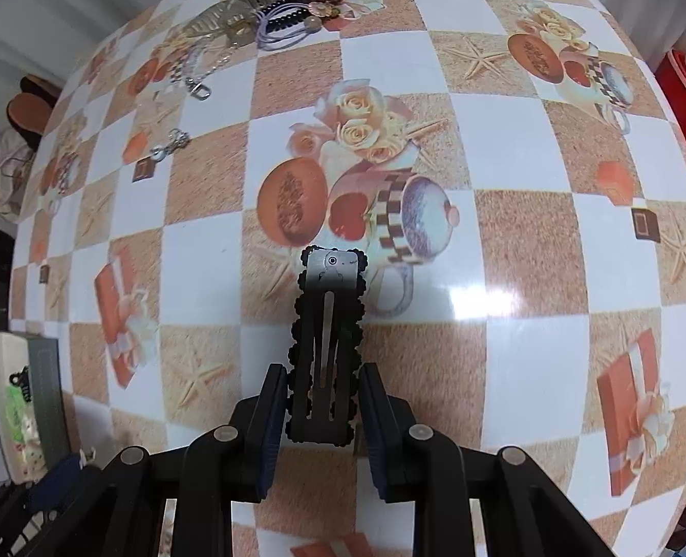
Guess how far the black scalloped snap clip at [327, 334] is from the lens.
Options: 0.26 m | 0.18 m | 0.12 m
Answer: 0.12 m
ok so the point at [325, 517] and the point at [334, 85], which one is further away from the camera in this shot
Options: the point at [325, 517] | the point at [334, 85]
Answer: the point at [334, 85]
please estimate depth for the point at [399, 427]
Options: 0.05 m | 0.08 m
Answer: 0.08 m
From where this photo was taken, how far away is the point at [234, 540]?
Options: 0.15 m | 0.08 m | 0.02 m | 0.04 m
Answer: 0.15 m
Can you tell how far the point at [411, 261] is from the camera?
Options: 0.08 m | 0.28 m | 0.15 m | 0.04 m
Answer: 0.15 m
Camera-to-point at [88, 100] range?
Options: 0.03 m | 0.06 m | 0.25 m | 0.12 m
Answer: 0.25 m
